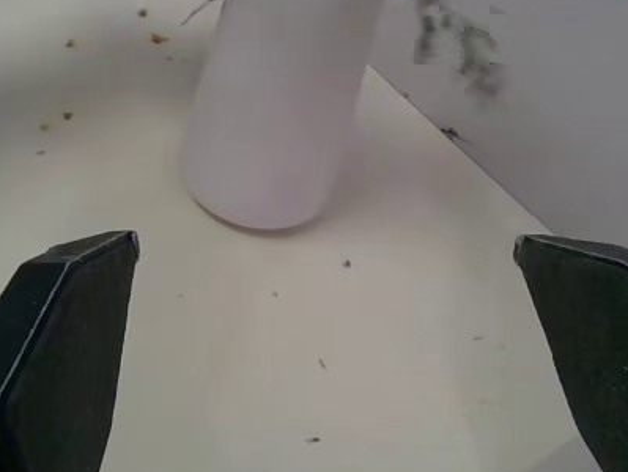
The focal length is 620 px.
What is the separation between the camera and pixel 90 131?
12.63 inches

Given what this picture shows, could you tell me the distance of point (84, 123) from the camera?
324 millimetres

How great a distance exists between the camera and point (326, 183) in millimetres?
304

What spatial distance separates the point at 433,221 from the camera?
0.36 m

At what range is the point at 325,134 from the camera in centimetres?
27.3

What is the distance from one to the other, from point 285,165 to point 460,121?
197 millimetres

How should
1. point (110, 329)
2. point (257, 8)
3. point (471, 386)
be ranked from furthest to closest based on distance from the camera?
point (471, 386) → point (257, 8) → point (110, 329)

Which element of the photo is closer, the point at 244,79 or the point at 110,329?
the point at 110,329

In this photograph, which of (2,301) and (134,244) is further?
(134,244)

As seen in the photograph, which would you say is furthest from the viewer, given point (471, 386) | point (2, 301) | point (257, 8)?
point (471, 386)

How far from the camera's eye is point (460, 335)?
1.030 feet

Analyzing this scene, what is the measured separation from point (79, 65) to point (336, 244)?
0.599 feet

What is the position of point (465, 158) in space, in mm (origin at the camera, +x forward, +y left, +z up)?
(408, -98, 51)

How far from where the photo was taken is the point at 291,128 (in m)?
0.26

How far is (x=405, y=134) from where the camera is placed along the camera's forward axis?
0.41 m

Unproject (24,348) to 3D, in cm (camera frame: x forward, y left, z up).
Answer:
(6.3, 3.0, -1.2)

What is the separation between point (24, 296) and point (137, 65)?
0.33 meters

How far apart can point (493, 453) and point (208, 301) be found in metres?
0.14

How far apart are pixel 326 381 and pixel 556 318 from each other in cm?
18.9

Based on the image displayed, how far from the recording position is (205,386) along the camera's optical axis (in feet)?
0.84

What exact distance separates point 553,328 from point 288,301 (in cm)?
20.6

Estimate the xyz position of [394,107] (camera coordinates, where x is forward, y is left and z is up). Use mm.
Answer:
(420, -54, 87)

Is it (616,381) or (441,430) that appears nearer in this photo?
(616,381)
